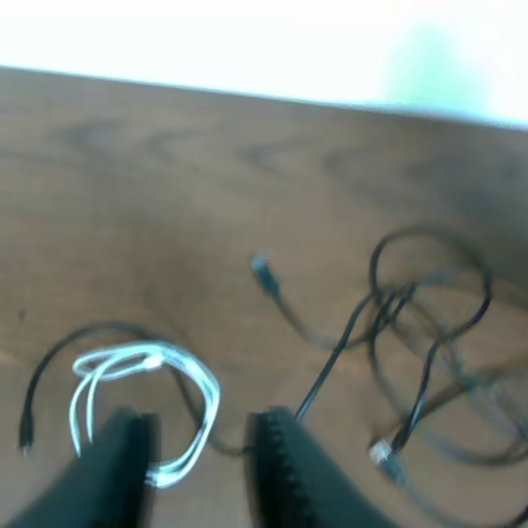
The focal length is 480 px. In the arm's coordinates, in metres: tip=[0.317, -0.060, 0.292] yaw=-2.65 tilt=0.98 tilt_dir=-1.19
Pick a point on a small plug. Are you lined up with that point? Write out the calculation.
Small plug: pixel (266, 277)
Going straight down, the gripper lands at: (130, 503)
Offset right in the picture ≈ 0.115 m
Offset up in the picture ≈ 0.200 m
Picture right, in the arm's axes = (cos(yaw), sin(yaw)) = (cos(-2.65), sin(-2.65)) = (-0.882, -0.472)
Picture up, in the arm's axes = (-sin(yaw), cos(yaw)) = (0.472, -0.882)
Move = offset right × picture right + offset up × picture up = 0.115 × (-0.882, -0.472) + 0.200 × (0.472, -0.882) = (-0.007, -0.231) m
Target = tip + move = (0.317, -0.060) + (-0.007, -0.231) = (0.310, -0.291) m
Length of the move = √((-0.007)² + (-0.231)²) = 0.231 m
Lined up (within 0.02 m)? 0.231 ≥ 0.02, so no
